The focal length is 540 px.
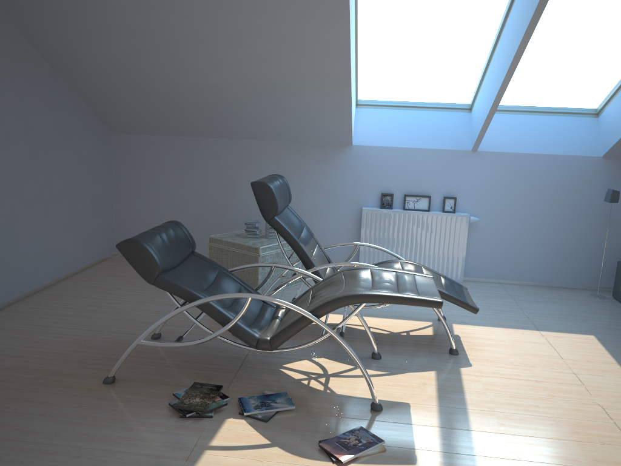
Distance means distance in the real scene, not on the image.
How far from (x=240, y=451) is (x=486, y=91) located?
166 inches

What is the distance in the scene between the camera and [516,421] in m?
3.22

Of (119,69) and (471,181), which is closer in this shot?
(119,69)

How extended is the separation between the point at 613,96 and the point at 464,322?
2.99 metres

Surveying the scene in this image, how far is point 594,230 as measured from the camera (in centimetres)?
601

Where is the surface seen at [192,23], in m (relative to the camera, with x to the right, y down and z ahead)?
(-0.95, -1.69, 4.35)

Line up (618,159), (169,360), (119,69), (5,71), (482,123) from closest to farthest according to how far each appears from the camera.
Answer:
(169,360) < (5,71) < (119,69) < (482,123) < (618,159)

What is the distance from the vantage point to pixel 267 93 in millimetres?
5258

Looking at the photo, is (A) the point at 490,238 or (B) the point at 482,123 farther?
(A) the point at 490,238

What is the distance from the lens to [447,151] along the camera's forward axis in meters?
6.04

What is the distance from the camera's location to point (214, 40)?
4.53m

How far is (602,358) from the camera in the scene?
4.20 m

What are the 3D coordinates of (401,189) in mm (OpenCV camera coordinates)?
(1048, -505, 6176)

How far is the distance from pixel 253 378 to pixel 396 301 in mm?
1139

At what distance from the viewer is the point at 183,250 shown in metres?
3.81

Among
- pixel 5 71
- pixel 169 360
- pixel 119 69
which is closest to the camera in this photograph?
pixel 169 360

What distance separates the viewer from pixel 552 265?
6.13 meters

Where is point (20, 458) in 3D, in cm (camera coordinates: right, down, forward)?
(-143, 112, 266)

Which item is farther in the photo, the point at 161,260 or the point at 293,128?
the point at 293,128

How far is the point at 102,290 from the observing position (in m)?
5.34

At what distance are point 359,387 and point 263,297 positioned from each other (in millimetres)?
936

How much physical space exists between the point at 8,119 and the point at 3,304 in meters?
1.60

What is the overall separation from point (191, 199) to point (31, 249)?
1.94 meters
